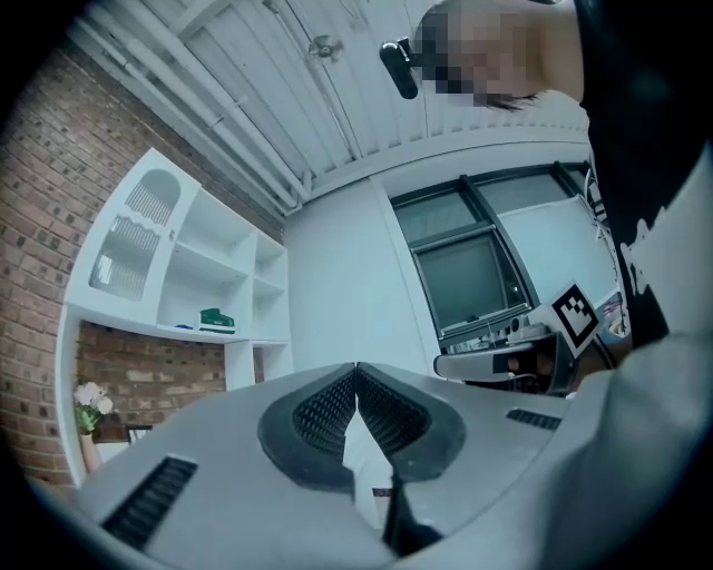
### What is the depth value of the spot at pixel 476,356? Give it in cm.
~13.6 centimeters

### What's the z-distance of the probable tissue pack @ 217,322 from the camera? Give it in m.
~0.562 meters

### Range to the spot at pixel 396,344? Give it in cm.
~103.1 centimeters

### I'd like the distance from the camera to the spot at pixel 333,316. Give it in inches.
~48.0 inches

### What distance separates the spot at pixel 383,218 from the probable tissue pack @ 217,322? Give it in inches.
~52.4 inches

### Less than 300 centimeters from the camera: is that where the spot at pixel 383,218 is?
yes

